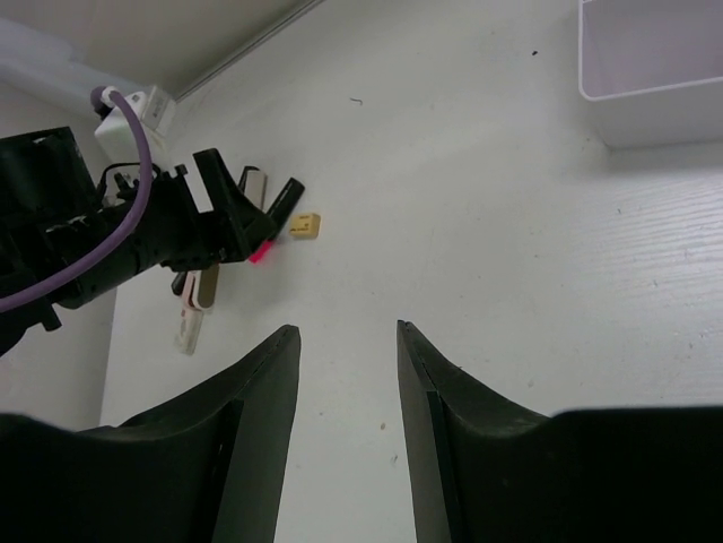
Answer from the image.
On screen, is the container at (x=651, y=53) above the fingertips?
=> yes
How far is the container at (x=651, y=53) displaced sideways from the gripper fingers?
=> right by 0.180 m
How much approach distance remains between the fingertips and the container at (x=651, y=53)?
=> 0.191 m
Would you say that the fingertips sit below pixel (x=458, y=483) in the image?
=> no
